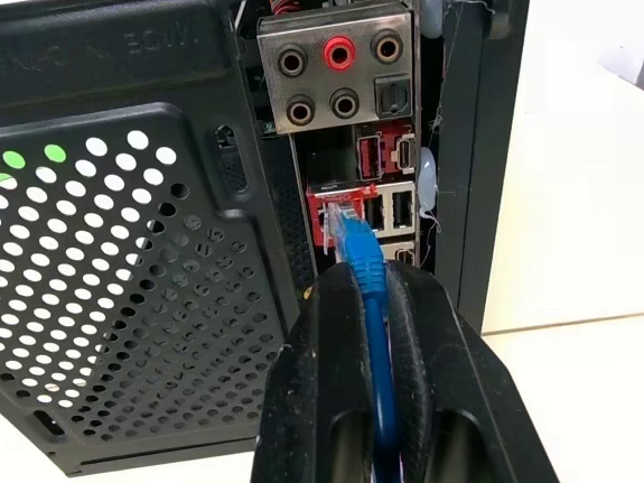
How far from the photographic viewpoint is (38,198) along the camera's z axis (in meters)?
0.12

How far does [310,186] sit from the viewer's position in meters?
0.13

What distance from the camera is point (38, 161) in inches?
4.37

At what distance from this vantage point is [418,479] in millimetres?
64

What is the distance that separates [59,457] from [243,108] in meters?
0.18

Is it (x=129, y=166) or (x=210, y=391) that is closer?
(x=129, y=166)

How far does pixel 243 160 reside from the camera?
119 millimetres

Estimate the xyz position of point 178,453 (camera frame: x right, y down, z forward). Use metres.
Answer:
(-0.064, 0.095, 0.198)

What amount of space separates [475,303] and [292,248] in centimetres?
7.1

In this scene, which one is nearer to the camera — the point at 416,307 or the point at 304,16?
the point at 416,307

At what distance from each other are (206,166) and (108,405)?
11.4cm

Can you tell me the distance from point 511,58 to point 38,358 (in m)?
0.17

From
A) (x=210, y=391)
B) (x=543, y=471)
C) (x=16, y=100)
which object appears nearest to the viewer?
(x=543, y=471)

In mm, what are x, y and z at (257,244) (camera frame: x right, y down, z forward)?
(-20, 1, 135)

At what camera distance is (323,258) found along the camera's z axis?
142 millimetres

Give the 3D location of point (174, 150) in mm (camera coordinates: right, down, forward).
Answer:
(-38, -23, 114)

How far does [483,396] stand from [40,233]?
0.400 ft

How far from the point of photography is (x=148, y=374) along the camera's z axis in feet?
0.54

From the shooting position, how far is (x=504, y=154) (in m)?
0.12

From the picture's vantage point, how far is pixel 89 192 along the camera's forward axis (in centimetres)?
11.8

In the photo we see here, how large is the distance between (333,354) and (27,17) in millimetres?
94

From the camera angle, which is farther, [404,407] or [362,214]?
[362,214]

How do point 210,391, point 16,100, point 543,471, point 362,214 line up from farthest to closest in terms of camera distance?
1. point 210,391
2. point 362,214
3. point 16,100
4. point 543,471
